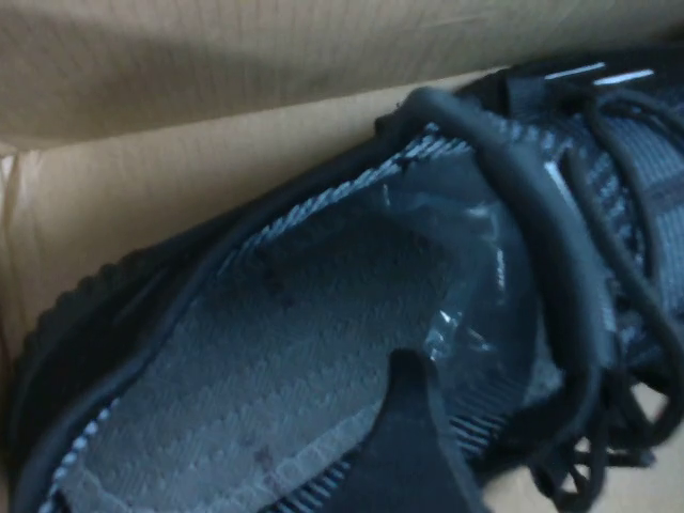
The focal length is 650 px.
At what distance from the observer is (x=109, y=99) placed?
18.0 centimetres

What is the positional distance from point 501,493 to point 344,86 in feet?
0.461

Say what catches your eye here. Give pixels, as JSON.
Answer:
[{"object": "shoe", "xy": [354, 321]}]

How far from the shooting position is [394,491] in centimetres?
6.8

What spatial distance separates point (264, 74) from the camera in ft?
0.601

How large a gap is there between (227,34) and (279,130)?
61mm

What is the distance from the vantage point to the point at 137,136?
0.689ft

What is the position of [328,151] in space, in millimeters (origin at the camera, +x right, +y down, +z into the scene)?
(-3, -40, 215)

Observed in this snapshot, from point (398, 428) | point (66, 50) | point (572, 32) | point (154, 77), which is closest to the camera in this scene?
point (398, 428)

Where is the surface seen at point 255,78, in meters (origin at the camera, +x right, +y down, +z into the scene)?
(-0.023, -0.055, 0.185)

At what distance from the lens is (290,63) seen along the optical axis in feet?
0.586

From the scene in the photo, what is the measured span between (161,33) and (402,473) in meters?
0.117

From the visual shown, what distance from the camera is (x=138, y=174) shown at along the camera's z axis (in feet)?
0.687

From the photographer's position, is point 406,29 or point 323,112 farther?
point 323,112

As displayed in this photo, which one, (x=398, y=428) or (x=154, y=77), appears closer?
(x=398, y=428)

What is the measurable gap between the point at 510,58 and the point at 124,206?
132 mm

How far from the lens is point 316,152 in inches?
8.44

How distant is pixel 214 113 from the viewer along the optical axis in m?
0.207
